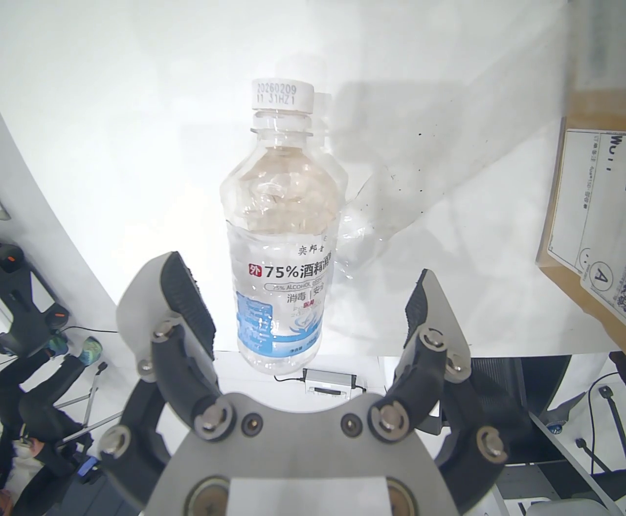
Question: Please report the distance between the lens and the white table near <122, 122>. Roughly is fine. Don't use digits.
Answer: Six inches

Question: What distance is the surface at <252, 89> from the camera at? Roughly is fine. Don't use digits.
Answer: Five inches

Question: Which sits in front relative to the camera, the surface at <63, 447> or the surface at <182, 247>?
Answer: The surface at <182, 247>

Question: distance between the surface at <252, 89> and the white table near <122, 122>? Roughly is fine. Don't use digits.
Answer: Four inches

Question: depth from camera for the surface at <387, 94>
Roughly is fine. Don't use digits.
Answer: Five inches

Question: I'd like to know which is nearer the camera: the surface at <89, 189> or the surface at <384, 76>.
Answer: The surface at <384, 76>

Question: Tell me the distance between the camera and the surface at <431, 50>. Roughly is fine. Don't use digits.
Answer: Four inches

